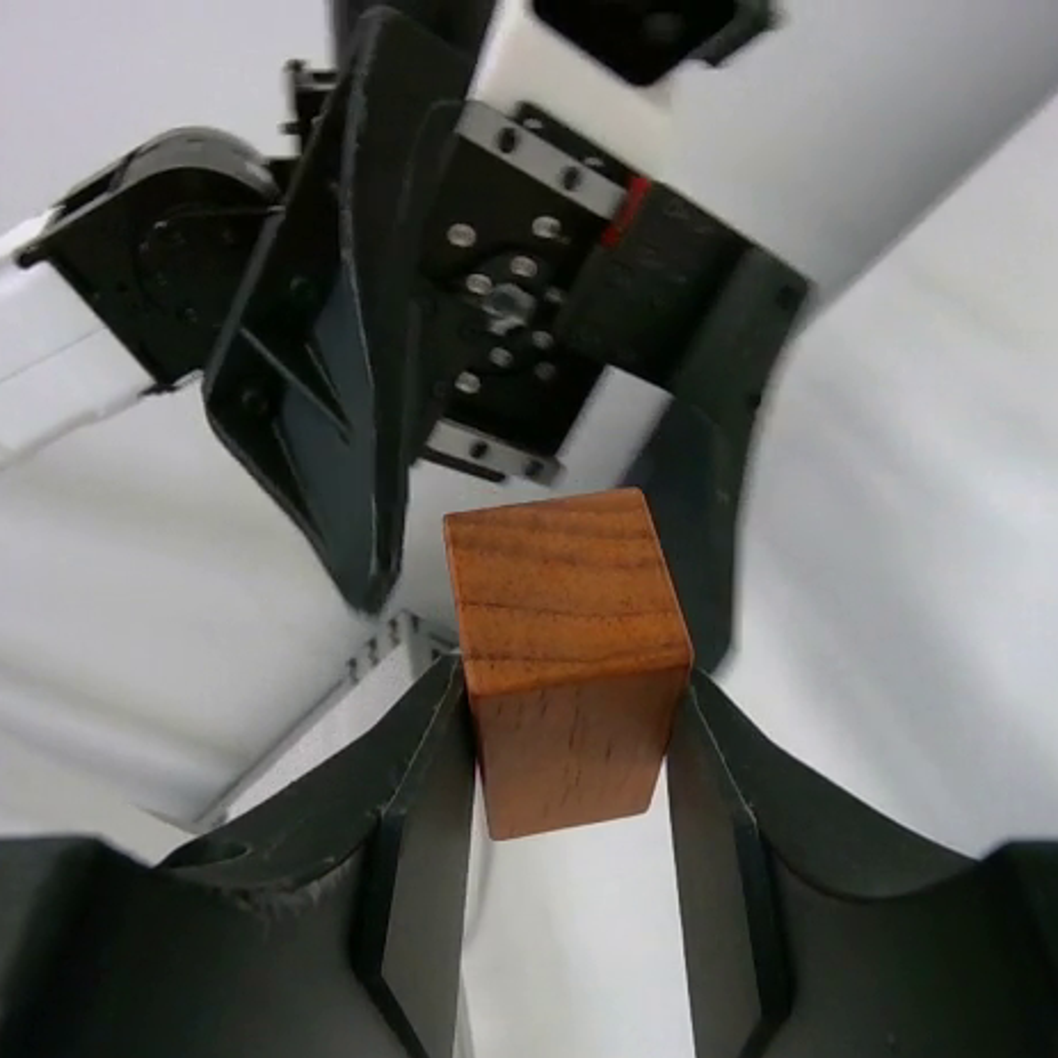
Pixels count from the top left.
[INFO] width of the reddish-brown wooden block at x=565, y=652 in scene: 29 millimetres.
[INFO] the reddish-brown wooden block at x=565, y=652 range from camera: 115 millimetres.
